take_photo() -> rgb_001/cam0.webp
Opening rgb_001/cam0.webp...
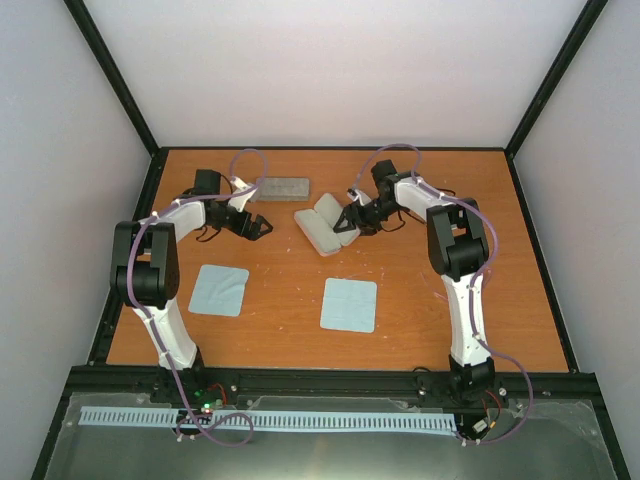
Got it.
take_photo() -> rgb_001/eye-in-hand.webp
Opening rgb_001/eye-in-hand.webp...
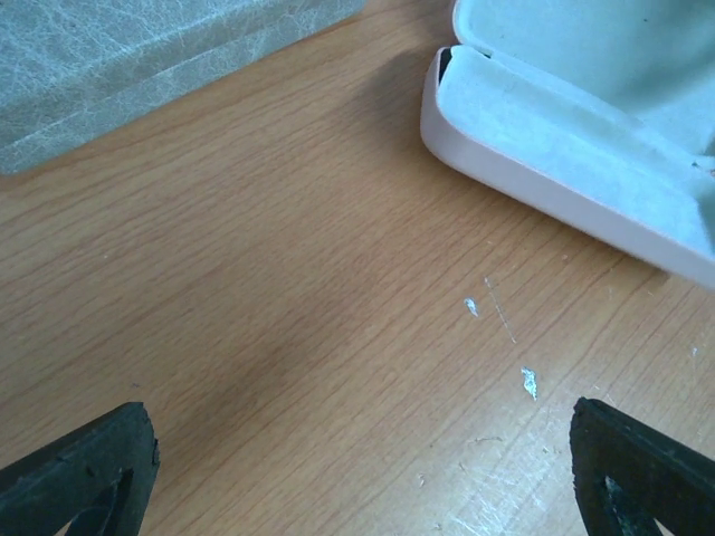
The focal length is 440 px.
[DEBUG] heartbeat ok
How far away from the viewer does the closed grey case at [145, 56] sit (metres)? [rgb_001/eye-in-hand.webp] ~0.129 metres
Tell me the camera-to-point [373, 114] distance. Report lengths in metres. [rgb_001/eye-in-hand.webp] ~0.183 metres
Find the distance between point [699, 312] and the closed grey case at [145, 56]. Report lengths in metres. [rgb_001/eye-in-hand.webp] ~0.259 metres
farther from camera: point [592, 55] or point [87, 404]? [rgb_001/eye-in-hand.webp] Point [592, 55]
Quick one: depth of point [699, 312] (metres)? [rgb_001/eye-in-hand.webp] ~0.210 metres
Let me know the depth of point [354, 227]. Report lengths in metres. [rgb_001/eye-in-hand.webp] ~0.168 metres
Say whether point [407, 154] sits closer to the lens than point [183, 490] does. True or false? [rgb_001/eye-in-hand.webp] False
